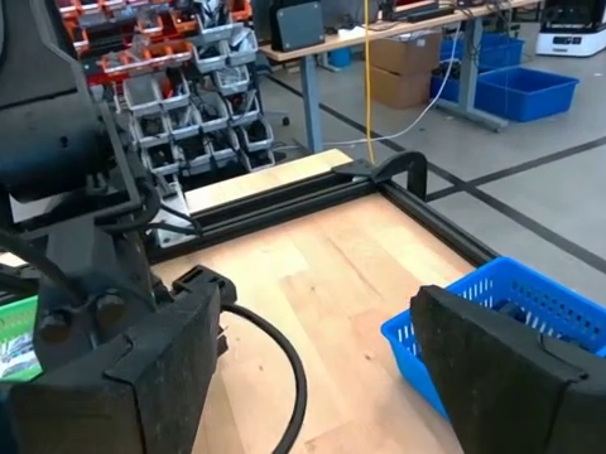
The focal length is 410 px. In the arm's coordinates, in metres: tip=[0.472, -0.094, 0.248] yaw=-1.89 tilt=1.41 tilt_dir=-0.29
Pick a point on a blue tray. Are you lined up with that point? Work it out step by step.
Blue tray: pixel (563, 314)
Where the gripper would land if lowered vertically: below the image
Error right in the image ≈ 0.205 m
Error up in the image ≈ 0.178 m
Image right, in the arm's axes = (cos(yaw), sin(yaw)) = (cos(-1.89), sin(-1.89)) = (-0.314, -0.949)
Image up, in the arm's axes = (-sin(yaw), cos(yaw)) = (0.949, -0.314)
Move = error right × image right + error up × image up = 0.205 × (-0.314, -0.949) + 0.178 × (0.949, -0.314) = (0.105, -0.250) m
Goal = tip + move = (0.472, -0.094) + (0.105, -0.250) = (0.577, -0.344) m
Distance to move = √(0.105² + (-0.250)²) = 0.271 m
Lined up (within 0.02 m)? 0.271 ≥ 0.02, so no
